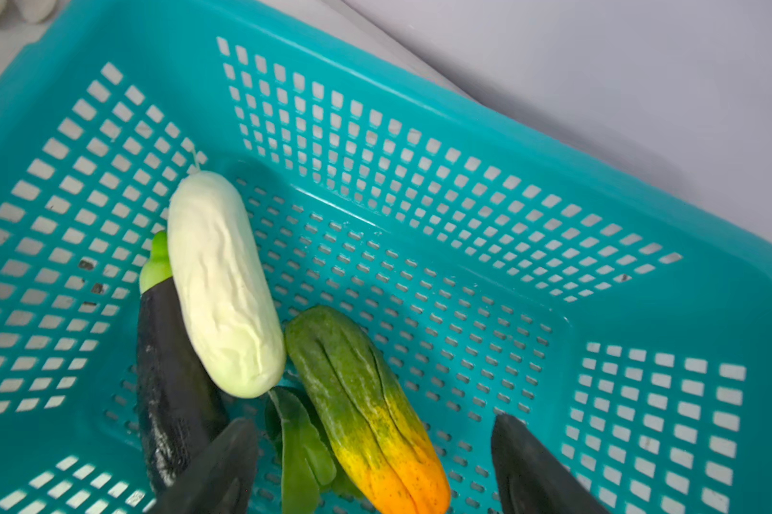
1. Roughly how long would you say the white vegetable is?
4.9 inches
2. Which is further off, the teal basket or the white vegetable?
The teal basket
